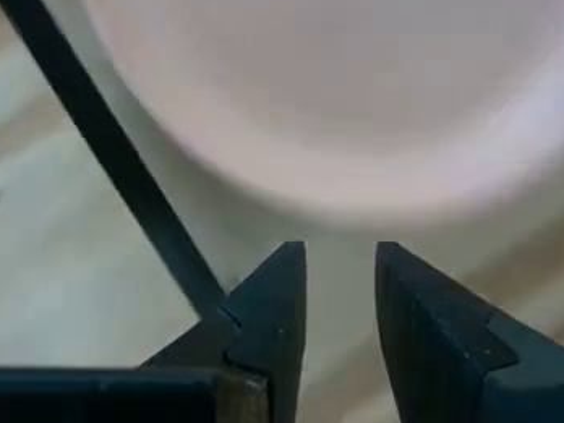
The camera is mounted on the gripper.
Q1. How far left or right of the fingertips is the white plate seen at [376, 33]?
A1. 1.8 cm right.

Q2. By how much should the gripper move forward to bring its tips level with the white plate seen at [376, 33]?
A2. 10.2 cm.

